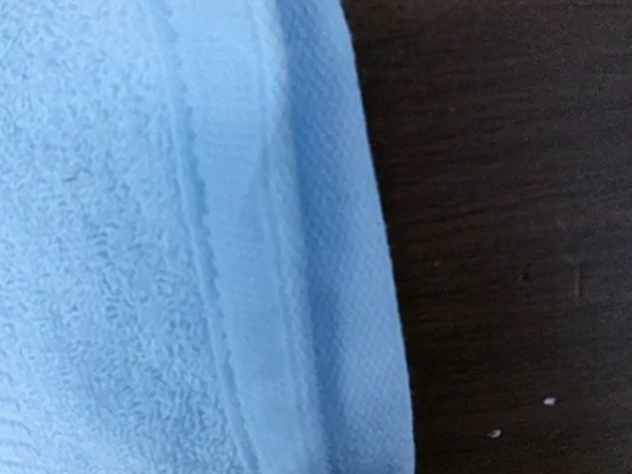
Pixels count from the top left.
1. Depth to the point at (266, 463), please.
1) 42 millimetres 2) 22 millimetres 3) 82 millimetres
3)
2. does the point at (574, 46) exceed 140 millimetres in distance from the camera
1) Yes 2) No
2)
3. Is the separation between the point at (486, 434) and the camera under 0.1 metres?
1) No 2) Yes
2)
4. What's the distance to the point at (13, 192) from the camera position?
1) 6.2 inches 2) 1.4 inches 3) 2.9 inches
3)
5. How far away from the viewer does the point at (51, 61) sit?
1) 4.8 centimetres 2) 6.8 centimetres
2)
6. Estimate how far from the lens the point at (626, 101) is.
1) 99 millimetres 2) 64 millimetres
2)
